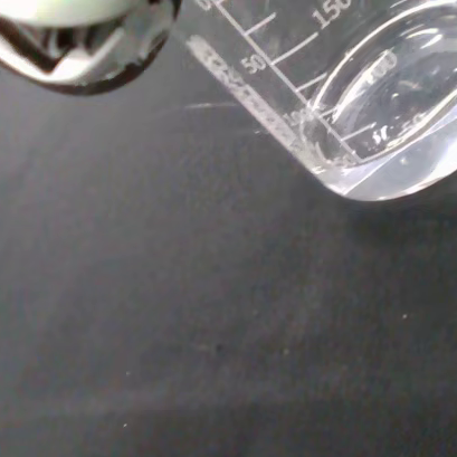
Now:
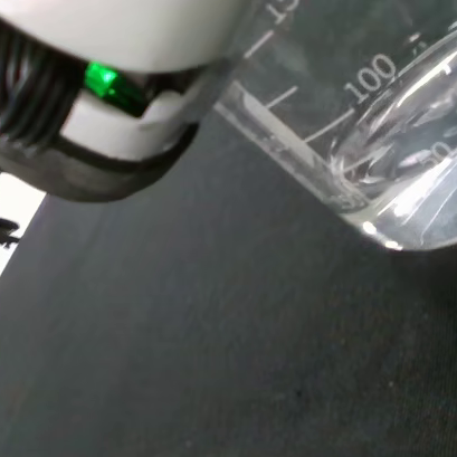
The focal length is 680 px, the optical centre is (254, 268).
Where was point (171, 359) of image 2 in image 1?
[112, 300]
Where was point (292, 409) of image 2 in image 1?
[213, 359]
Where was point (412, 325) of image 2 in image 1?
[307, 310]
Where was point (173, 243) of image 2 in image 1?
[114, 191]
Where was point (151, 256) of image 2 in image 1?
[92, 199]
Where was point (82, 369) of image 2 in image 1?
[23, 293]
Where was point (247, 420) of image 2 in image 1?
[177, 362]
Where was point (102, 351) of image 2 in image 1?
[43, 280]
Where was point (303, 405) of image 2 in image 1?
[222, 357]
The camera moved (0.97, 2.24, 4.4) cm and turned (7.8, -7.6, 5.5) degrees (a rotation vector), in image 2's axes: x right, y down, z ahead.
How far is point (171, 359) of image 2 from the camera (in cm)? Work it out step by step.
In image 1: (112, 300)
Lens distortion: small
Without the rotation = (112, 300) rotated by (-7.8, 7.6, -5.5) degrees = (211, 402)
Shift in y = 402 - 359 = 43 px
Pixels from centre = 402 - 268 = 134 px
Depth = (focal length × move down - pixels from centre × move ahead) / shift = (680 × 2.24 - 134 × 4.4) / 43 = (1523.2 - 589.6) / 43 = 933.6 / 43 = 21.7 cm
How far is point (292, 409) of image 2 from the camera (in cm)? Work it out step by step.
In image 1: (213, 359)
Lens distortion: small
Without the rotation = (213, 359) rotated by (-7.8, 7.6, -5.5) degrees = (317, 455)
Shift in y = 455 - 409 = 46 px
Pixels from centre = 455 - 268 = 187 px
Depth = (focal length × move down - pixels from centre × move ahead) / shift = (680 × 2.24 - 187 × 4.4) / 46 = (1523.2 - 822.8) / 46 = 700.4 / 46 = 15.2 cm
